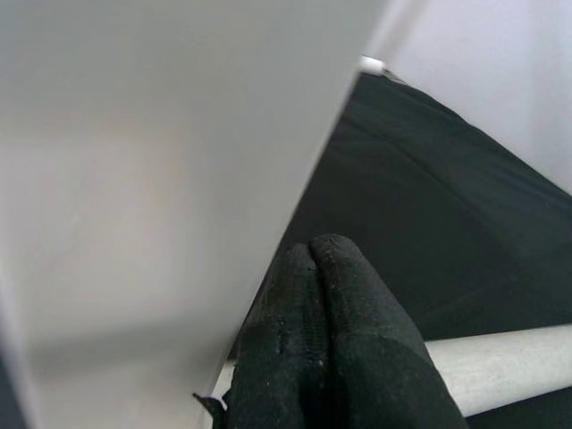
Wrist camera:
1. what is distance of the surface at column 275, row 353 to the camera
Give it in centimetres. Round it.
Somewhere near 6 centimetres.
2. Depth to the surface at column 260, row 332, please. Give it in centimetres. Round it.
Roughly 6 centimetres.
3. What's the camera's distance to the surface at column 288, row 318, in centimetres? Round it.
Depth: 6 centimetres.
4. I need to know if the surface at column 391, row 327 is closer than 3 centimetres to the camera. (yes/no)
No
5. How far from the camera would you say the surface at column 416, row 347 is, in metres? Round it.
0.06 metres.
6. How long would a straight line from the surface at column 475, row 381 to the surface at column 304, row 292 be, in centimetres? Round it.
19 centimetres or so.
